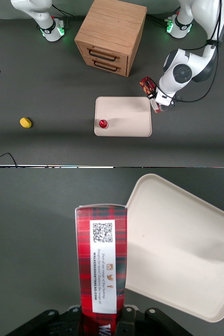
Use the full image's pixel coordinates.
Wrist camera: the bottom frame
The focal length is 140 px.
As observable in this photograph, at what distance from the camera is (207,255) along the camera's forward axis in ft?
1.125

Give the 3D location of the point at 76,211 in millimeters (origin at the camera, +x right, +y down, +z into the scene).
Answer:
(-24, -28, 91)

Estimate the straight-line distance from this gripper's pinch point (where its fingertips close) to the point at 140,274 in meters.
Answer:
0.203

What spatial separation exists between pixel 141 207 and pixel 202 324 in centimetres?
37.2

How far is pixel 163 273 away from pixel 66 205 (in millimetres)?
290

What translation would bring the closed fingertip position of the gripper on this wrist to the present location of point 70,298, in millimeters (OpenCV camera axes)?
(-101, 66, 193)

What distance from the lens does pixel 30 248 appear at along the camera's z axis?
32.4 centimetres

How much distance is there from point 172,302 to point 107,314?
325 mm

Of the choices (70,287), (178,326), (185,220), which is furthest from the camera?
(70,287)

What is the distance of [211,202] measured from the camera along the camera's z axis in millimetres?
318

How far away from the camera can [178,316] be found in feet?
1.246

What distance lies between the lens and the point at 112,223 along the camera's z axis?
90 millimetres

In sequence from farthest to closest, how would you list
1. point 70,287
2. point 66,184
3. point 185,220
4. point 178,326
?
point 70,287 → point 185,220 → point 66,184 → point 178,326

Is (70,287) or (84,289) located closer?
(84,289)

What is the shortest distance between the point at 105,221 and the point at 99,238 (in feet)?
0.041

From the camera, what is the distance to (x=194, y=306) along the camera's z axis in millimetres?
371

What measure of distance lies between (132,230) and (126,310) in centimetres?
23.8

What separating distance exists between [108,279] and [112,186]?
26.8cm

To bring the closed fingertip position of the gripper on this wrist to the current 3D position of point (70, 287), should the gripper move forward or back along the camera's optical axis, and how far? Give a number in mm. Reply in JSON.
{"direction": "forward", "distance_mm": 186}

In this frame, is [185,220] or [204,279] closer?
[185,220]

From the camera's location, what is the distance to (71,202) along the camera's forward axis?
307 millimetres

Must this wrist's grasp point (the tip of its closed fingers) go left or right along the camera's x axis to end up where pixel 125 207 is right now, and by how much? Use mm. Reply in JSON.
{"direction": "right", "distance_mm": 20}

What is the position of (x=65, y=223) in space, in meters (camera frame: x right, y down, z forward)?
(-0.110, -0.071, 0.316)

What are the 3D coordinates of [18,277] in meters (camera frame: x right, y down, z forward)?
(-0.238, 0.060, 0.337)

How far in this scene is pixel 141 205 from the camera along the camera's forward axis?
0.313m

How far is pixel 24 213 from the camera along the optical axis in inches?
12.07
